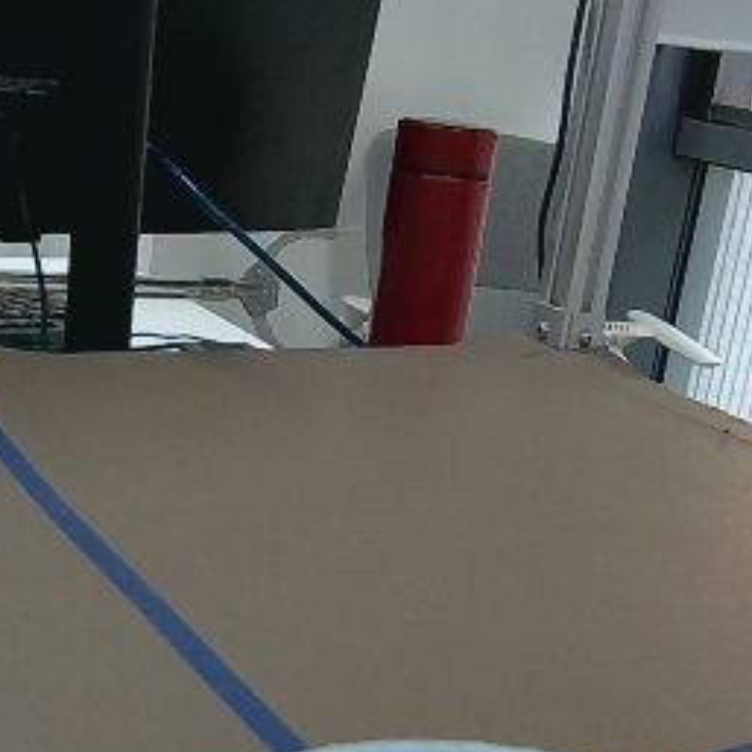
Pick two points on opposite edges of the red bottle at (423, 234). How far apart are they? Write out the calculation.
True size ≈ 6.0 cm
Edge pixels: (385, 229), (481, 243)
Size in the image = √((481 - 385)² + (243 - 229)²) = 97 px
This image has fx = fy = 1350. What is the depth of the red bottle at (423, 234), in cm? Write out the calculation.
Depth = focal length · true size / size in the image = 1350 · 6.0 / 97 = 83.5 cm
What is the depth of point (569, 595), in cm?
45.7
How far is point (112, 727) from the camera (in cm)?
34.0
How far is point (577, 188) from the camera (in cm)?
77.4
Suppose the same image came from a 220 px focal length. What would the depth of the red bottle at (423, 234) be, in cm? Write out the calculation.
Depth = focal length · true size / size in the image = 220 · 6.0 / 97 = 13.6 cm
